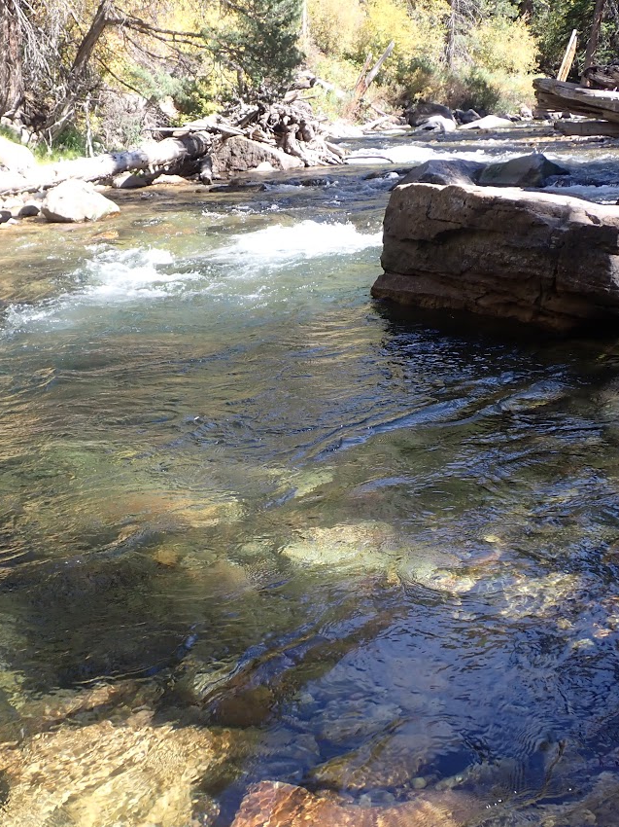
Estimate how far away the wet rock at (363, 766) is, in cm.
229.7
